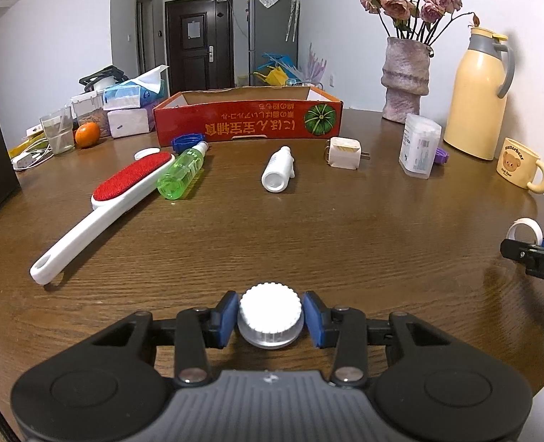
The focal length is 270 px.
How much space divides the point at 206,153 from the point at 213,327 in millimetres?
354

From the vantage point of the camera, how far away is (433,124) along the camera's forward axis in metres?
0.317

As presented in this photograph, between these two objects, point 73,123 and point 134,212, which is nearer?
point 134,212

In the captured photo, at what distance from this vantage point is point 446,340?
6.9 cm

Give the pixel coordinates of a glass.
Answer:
(58,131)

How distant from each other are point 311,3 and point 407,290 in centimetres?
284.6

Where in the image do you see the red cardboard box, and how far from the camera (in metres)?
(247, 123), 0.437 metres

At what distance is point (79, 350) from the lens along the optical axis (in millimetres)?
56

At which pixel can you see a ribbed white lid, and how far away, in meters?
[270,312], 0.134 meters

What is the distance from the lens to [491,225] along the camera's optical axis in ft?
0.838

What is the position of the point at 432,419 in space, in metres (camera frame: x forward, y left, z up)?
(0.037, -0.034, -0.041)

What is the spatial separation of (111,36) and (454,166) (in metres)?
3.050

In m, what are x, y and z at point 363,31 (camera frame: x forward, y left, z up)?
(1.206, -0.532, 1.113)

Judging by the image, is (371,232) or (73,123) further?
(73,123)

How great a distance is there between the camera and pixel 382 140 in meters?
0.492

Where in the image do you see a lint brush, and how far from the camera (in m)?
[106, 204], 0.240 m

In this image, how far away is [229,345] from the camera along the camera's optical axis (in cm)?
15.0

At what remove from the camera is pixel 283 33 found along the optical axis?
2540 mm

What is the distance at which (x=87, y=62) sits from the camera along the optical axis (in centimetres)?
192.0

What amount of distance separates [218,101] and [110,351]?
2.133ft

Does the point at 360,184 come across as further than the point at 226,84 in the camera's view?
No
